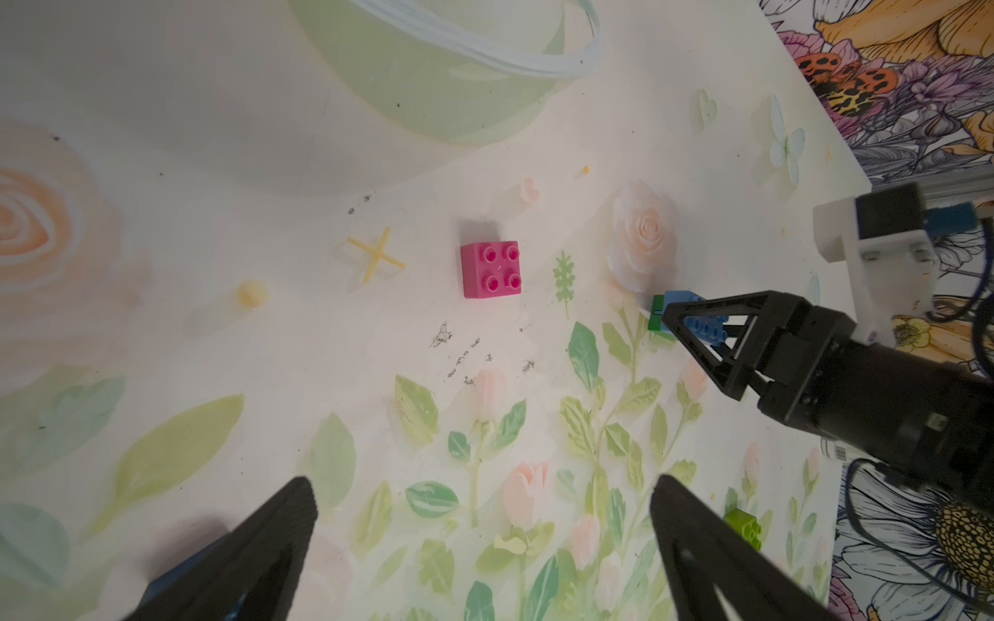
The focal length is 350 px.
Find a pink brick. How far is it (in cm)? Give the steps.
Pixel: (490, 270)
Endpoints: (461, 271), (520, 268)
Size in pixels = √((520 − 461)² + (271 − 268)²) = 59 px
True size ≈ 3.7 cm
Depth = focal length × true size ÷ size in pixels = 350 × 3.7 ÷ 59 = 21.9 cm
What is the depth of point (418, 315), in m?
0.207
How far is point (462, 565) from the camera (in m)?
0.222
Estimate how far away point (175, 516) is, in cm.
15.3
